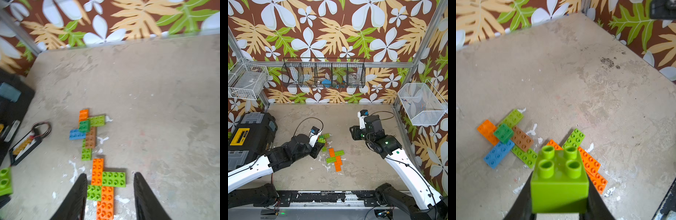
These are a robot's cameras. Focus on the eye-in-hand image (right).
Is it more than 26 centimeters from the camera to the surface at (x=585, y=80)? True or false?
true
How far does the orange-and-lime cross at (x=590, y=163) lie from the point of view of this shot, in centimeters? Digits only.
29.8
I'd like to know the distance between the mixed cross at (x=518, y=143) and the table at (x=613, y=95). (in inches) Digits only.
13.1
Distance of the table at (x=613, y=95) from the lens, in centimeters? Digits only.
43.0
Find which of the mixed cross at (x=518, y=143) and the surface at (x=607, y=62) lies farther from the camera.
surface at (x=607, y=62)
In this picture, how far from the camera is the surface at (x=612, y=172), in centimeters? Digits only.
31.6
